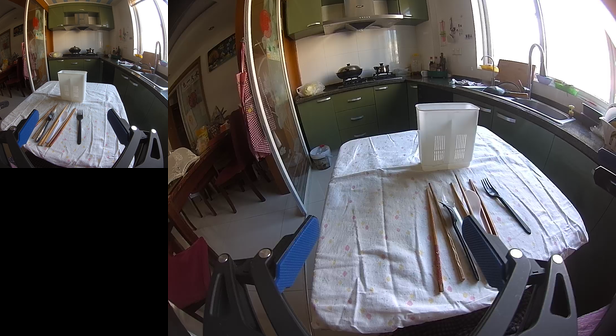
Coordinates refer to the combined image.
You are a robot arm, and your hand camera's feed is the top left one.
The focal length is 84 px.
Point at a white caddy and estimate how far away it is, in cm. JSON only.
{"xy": [72, 86], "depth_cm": 41.6}
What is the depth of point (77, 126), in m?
0.30
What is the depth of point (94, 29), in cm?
193.4
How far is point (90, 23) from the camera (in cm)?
191.5
